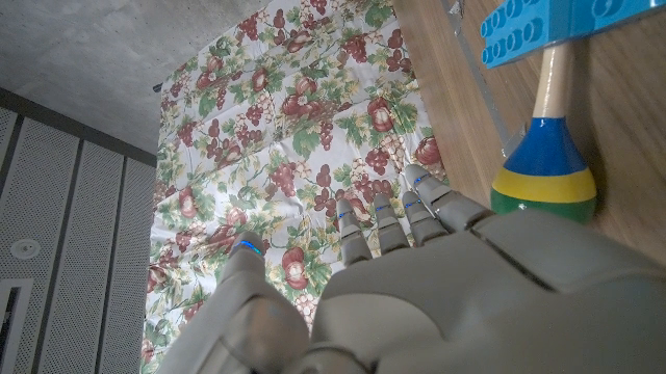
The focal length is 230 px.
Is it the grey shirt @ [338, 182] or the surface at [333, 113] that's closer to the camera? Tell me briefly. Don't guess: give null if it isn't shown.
null

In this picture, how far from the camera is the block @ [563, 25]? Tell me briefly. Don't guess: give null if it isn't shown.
110 mm.

